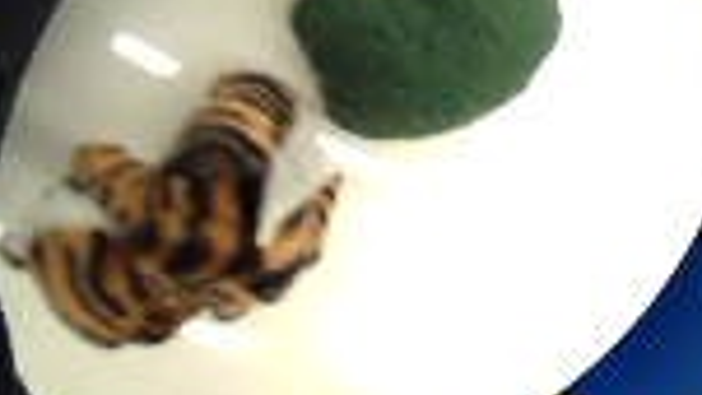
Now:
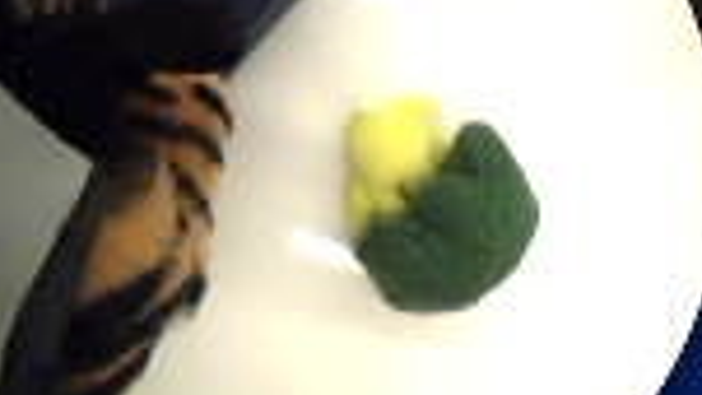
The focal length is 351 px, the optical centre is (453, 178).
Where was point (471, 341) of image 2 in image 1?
[443, 187]
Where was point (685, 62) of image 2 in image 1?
out of view
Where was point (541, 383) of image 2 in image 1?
[525, 267]
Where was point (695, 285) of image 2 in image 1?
out of view
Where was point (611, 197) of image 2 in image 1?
[637, 56]
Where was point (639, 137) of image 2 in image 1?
[673, 3]
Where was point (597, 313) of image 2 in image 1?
[602, 193]
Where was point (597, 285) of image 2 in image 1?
[607, 158]
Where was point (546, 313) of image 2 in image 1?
[544, 174]
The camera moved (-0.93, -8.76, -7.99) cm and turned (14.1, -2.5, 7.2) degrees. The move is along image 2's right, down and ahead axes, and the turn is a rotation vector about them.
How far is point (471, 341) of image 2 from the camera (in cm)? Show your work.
Match in image 1: (443, 187)
Lens distortion: too large to triangulate
Depth ≈ 30.5 cm
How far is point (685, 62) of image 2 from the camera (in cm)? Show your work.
Match in image 1: out of view, so can't triangulate
Depth ≈ 53.3 cm
